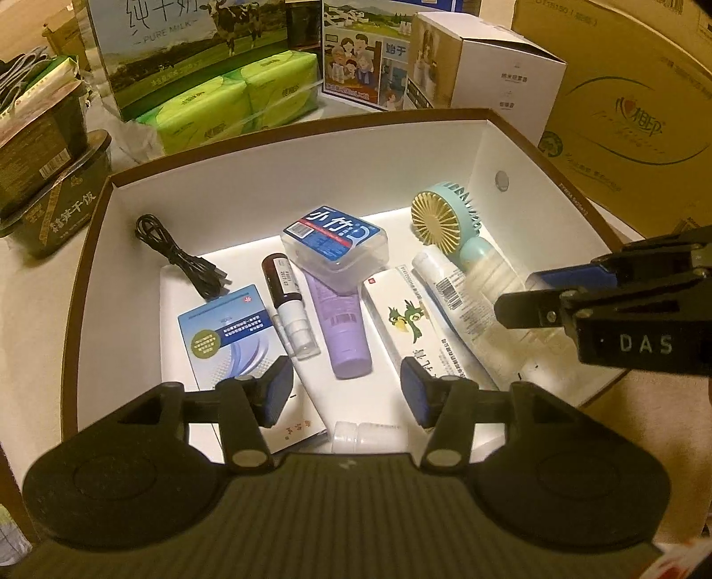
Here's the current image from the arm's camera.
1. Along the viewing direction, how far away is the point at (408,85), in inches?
14.4 in
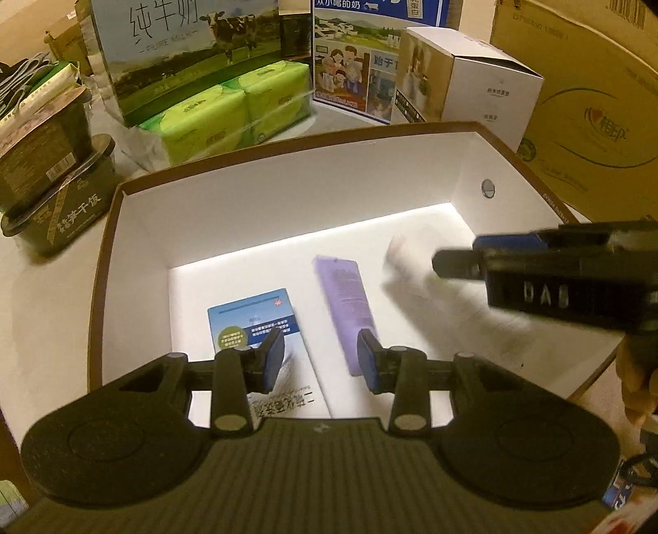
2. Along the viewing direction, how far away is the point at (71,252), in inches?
12.3 in
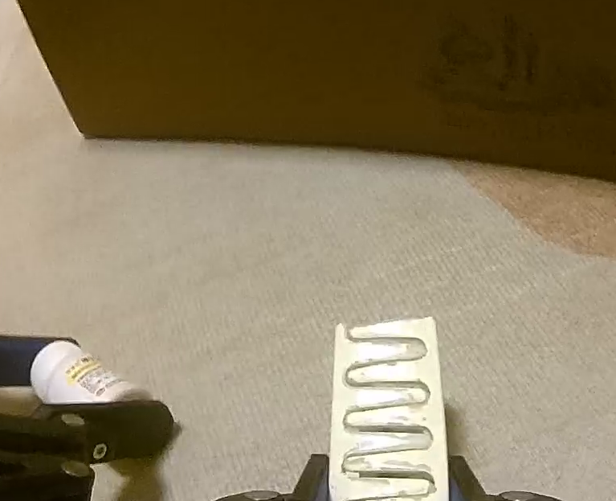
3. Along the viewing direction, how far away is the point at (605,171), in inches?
9.1 in
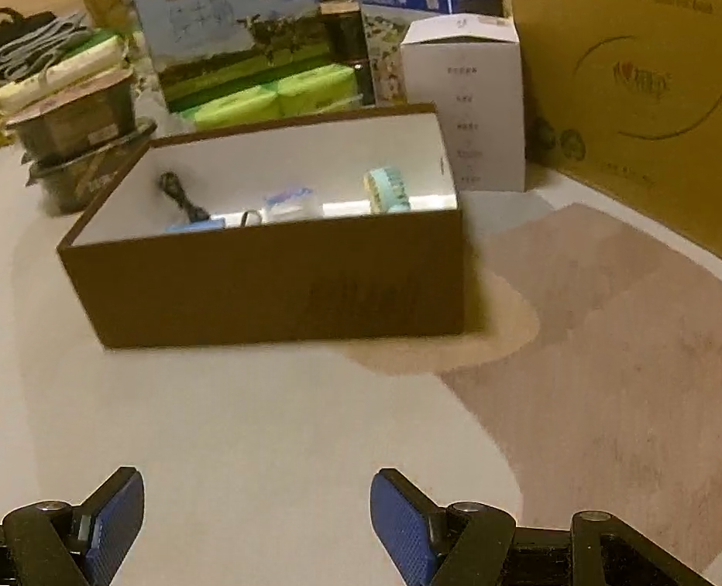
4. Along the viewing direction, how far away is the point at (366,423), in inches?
16.7 in
